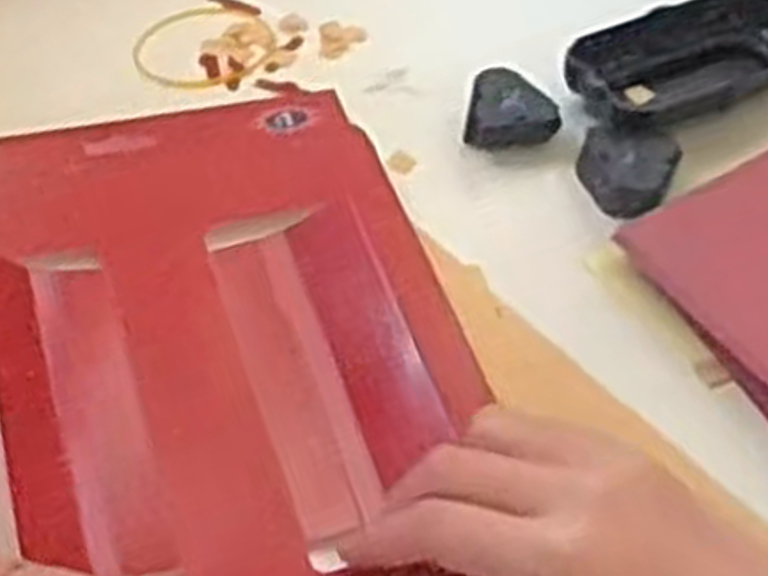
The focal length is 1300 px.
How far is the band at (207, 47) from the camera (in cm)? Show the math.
Edges: (132, 52), (278, 42)
True size ≈ 6.8 cm
Apparent size = √((278 − 132)² + (52 − 42)²) = 146 px
Depth = focal length × true size / apparent size = 1300 × 6.8 / 146 = 60.5 cm
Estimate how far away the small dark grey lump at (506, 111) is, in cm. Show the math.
Edges: (465, 114), (562, 114)
True size ≈ 4.1 cm
Apparent size = 562 − 465 = 97 px
Depth = focal length × true size / apparent size = 1300 × 4.1 / 97 = 54.9 cm
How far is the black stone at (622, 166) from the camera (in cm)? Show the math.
Edges: (575, 161), (681, 161)
True size ≈ 4.3 cm
Apparent size = 681 − 575 = 106 px
Depth = focal length × true size / apparent size = 1300 × 4.3 / 106 = 52.7 cm
